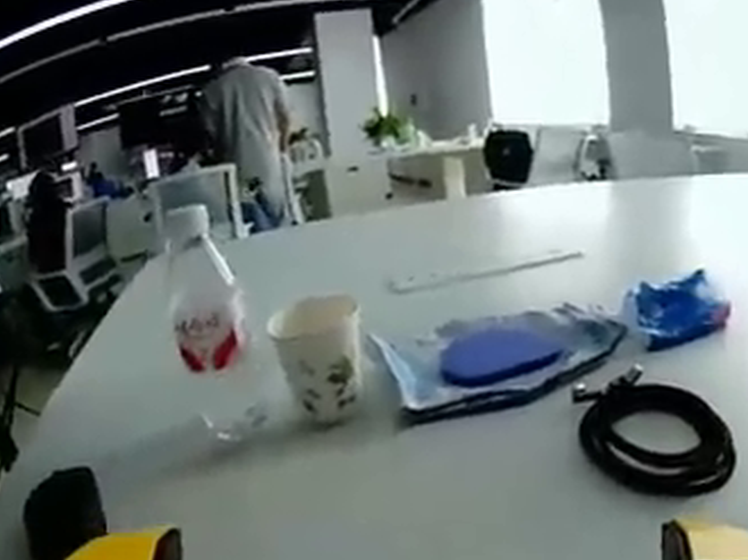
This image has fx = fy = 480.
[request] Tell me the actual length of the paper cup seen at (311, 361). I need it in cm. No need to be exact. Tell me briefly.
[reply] 10 cm, roughly.
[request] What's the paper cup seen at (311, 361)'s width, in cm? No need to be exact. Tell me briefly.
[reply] Just about 6 cm.
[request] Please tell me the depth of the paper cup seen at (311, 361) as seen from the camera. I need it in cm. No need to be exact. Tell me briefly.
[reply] Roughly 33 cm from the viewpoint.
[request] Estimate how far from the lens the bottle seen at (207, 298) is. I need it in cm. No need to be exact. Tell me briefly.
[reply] 31 cm.
